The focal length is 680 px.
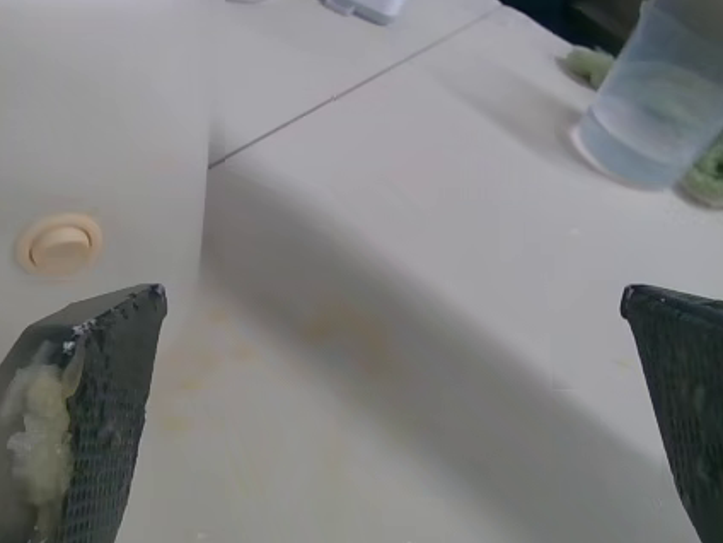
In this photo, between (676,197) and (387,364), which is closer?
(387,364)

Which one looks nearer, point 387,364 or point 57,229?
point 57,229

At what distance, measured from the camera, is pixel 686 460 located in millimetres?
84

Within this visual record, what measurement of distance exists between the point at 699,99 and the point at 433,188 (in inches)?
7.68

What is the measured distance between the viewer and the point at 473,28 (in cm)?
57.7

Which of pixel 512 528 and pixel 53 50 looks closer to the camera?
pixel 53 50

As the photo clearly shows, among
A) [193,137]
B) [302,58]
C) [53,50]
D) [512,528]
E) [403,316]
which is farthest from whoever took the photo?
[302,58]

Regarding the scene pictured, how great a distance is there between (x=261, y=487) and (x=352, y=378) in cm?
6.4

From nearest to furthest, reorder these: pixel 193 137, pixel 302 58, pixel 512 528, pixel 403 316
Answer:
pixel 193 137 → pixel 512 528 → pixel 403 316 → pixel 302 58

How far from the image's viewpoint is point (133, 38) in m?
0.156

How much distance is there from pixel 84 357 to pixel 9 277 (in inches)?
4.81

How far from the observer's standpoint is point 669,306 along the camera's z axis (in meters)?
0.090

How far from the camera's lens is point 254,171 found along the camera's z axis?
346mm

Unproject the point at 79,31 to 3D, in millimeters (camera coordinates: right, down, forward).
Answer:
(-62, -53, 144)

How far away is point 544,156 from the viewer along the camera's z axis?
0.466 metres

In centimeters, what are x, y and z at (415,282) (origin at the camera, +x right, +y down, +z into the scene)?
(2.5, 0.5, 32.9)

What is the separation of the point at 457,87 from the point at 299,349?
287 millimetres

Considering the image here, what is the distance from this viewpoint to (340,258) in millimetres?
323

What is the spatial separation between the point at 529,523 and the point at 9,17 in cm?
23.4

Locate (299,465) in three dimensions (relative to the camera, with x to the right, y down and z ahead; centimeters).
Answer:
(-2.2, 6.9, 24.0)

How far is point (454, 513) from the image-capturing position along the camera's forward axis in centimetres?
24.8

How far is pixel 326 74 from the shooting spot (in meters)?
0.438

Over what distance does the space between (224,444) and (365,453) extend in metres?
0.053
